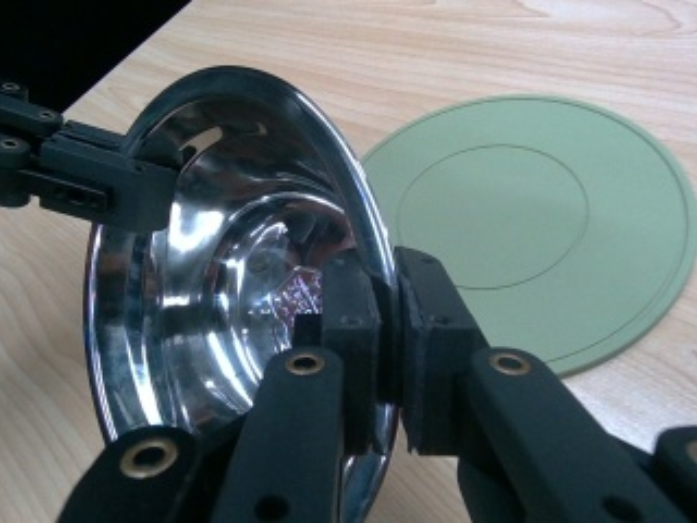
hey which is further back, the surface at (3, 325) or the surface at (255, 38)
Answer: It's the surface at (255, 38).
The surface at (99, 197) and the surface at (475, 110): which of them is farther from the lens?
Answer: The surface at (475, 110) lies farther out.
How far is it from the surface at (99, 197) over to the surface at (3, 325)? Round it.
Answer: About 0.22 m.
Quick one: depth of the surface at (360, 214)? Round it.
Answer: Around 0.09 m.
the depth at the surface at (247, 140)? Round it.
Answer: 0.13 m, roughly.
